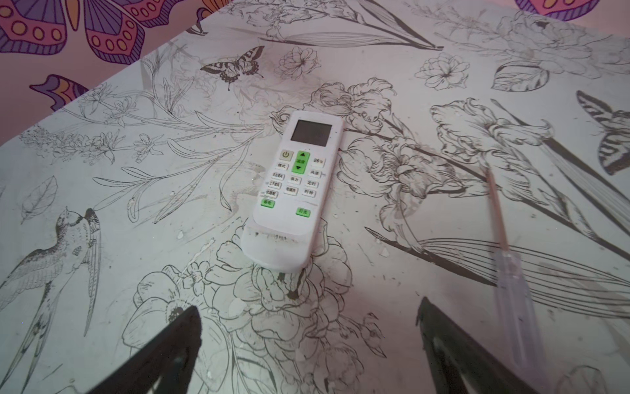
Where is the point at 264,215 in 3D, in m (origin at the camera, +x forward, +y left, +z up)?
(0.180, 0.036, -0.018)

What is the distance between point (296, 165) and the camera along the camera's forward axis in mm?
198

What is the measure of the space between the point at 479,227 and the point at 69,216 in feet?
1.219

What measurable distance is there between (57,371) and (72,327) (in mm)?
25

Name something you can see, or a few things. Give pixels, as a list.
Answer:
- slim clear-handled screwdriver (501, 231)

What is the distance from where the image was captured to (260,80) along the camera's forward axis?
281 millimetres

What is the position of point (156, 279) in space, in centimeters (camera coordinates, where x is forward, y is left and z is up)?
(18.1, 12.5, -6.7)

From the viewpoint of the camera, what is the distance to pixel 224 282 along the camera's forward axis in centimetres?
17.6

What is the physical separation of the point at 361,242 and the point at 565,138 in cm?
21.6

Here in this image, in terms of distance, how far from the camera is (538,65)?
251mm

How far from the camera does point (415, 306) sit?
0.516ft

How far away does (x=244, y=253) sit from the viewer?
0.561 feet

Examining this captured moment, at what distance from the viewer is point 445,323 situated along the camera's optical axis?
0.079 m

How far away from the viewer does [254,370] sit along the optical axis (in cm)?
14.9

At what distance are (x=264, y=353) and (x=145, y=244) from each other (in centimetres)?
13.6

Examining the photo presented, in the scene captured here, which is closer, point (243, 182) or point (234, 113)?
point (243, 182)

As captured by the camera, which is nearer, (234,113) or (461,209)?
(461,209)
